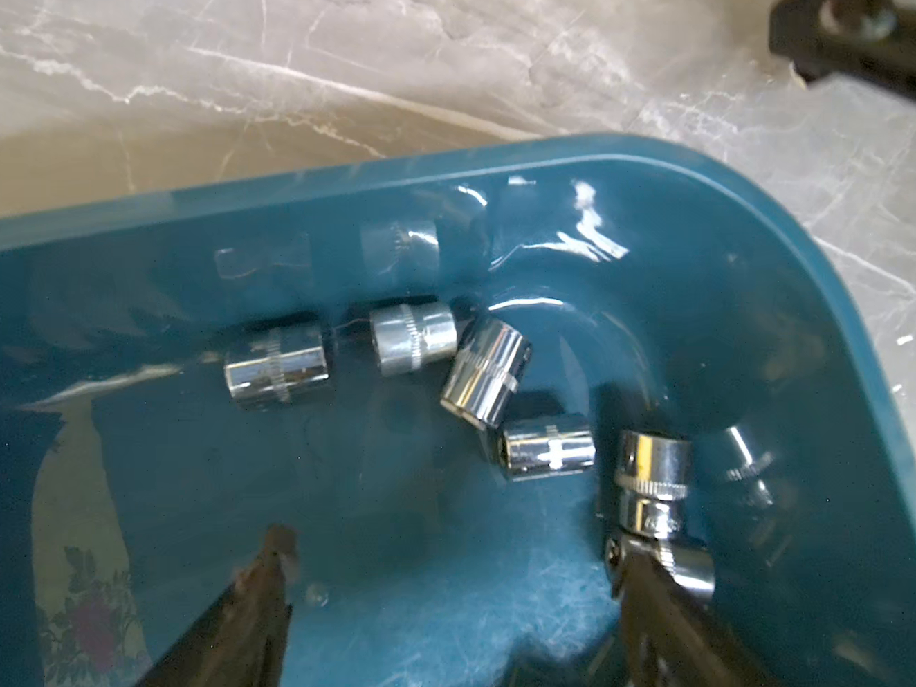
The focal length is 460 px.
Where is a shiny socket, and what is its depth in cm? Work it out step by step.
Position in the image: (276, 365)
Edge pixels: (225, 377), (325, 356)
Apparent span = sqrt((325 - 225)^2 + (377 - 356)^2) = 102 px
Physical span: about 2.6 cm
Distance = focal length * physical span / apparent span = 460 * 2.6 / 102 = 11.7 cm
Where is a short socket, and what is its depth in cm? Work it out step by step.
Position in the image: (414, 336)
Edge pixels: (374, 345), (455, 326)
Apparent span = sqrt((455 - 374)^2 + (345 - 326)^2) = 83 px
Physical span: about 2.3 cm
Distance = focal length * physical span / apparent span = 460 * 2.3 / 83 = 12.7 cm
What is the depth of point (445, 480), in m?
0.14
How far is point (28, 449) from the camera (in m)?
0.12
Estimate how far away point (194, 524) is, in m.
0.13
